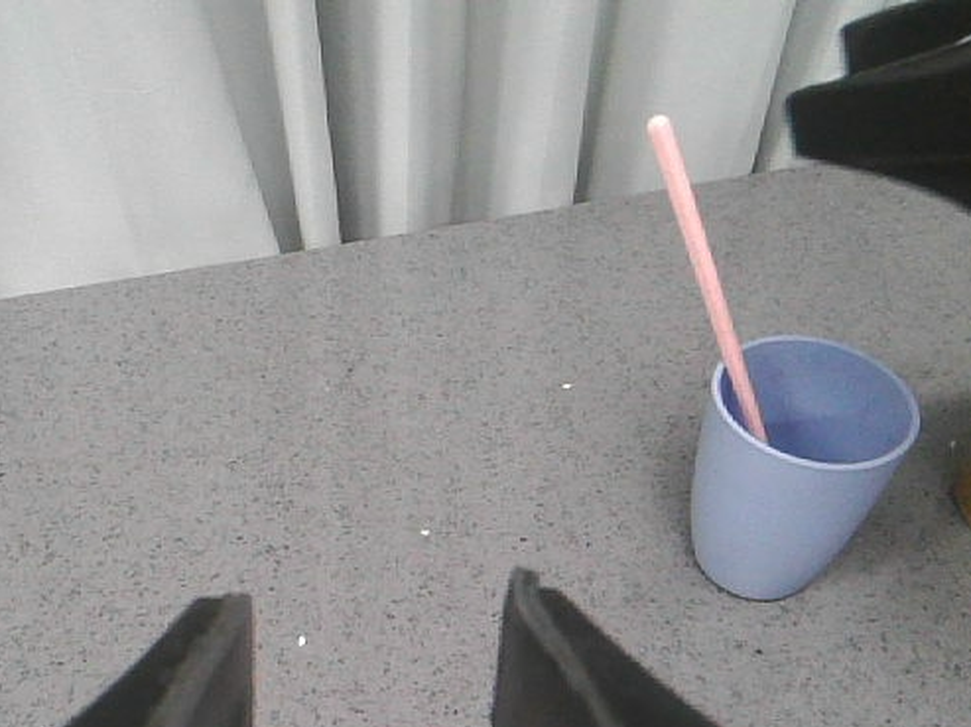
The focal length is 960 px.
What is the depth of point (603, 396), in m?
0.547
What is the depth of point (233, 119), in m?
0.595
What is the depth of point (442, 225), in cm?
71.3
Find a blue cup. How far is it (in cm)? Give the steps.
Position in the image: (778, 503)
Edges: (708, 576), (850, 348)
Size in the image = sqrt((850 - 708)^2 + (576 - 348)^2) = 269 px
Physical size ≈ 11.7 cm
Depth = focal length * physical size / size in the image = 960 * 11.7 / 269 = 41.8 cm
